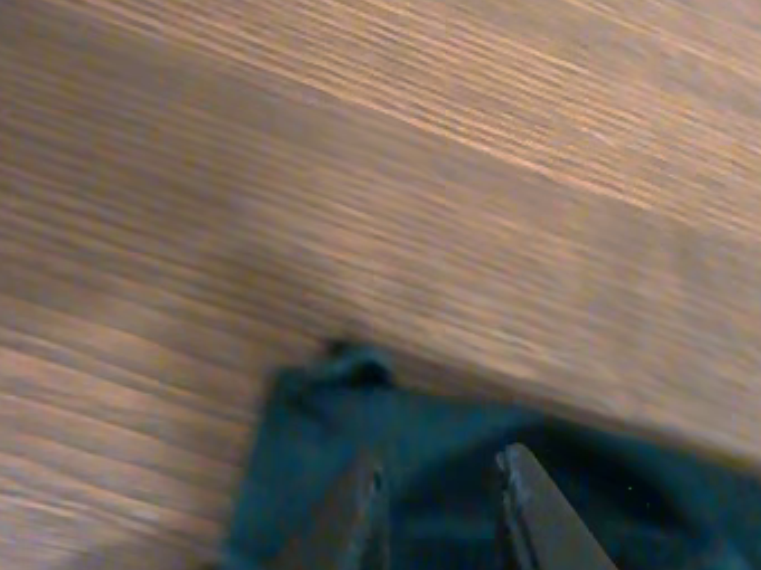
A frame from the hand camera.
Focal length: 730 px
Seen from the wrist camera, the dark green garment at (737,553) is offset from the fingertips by seven centimetres right.
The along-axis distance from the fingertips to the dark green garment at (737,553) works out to five centimetres.
